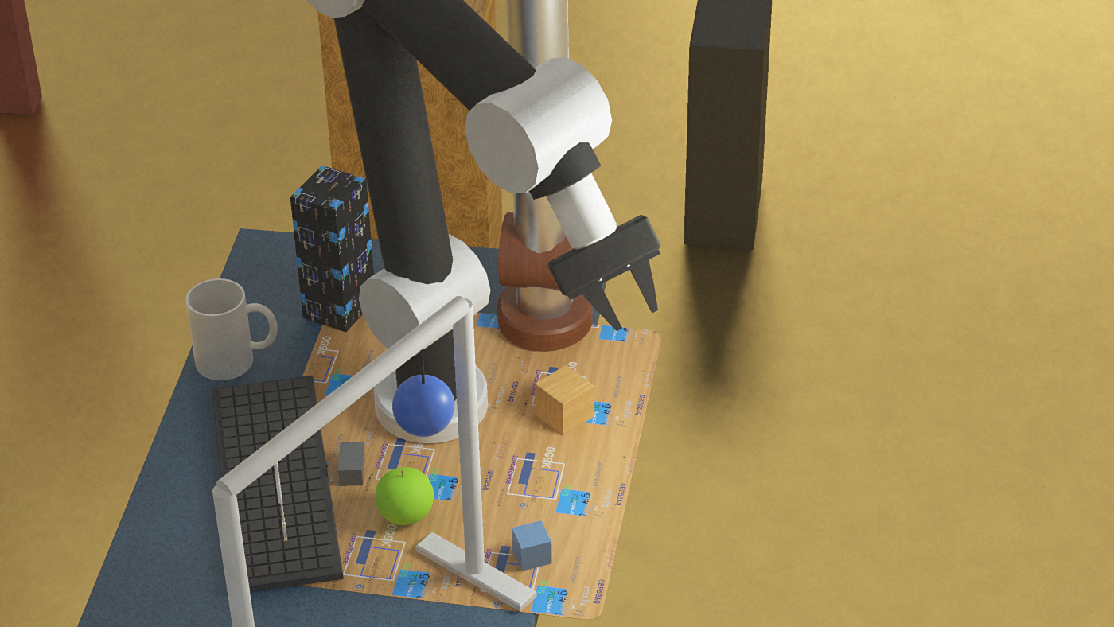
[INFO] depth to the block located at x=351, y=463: 2.8 m
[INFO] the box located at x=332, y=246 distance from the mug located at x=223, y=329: 0.2 m
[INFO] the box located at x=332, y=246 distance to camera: 3.0 m
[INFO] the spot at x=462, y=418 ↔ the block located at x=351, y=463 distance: 0.3 m
